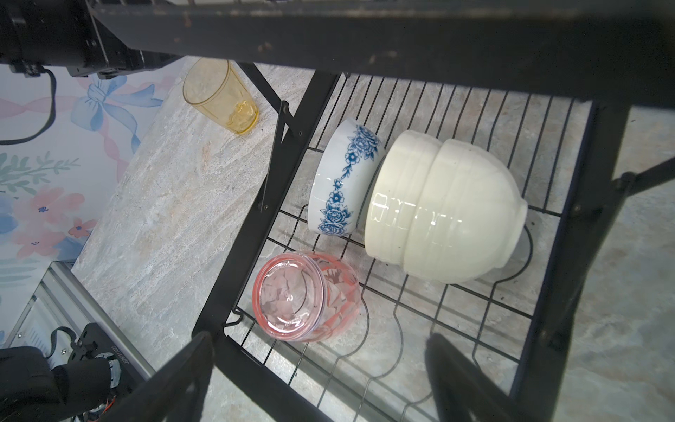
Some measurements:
Check: the plain white ribbed bowl near 442,208 nearer than 0.1 m to camera?

No

For this image, determine the depth of pixel 340,35. (Unit: metres) Reply in plain English.

I'd say 0.059 m.

Tell me the distance from the viewpoint to the rack near 236,256. (Unit: metres) Reply in plain English.

The rack near 236,256 sits about 0.268 m away.

I'd like to know which is nearer the camera: pixel 481,329 or the blue-flowered white bowl near 341,183. Reply in plain English.

I'd say the blue-flowered white bowl near 341,183.

Need depth of pixel 146,240 from the camera. (Unit: metres) Reply in plain English.

Estimated at 0.420 m.

how far the blue-flowered white bowl near 341,183 from the rack near 236,256
(Unit: metres) Reply in plain English.

Estimated: 0.152 m.

Pixel 44,231 — depth, in metres? Reply in plain English.

Its depth is about 0.474 m.

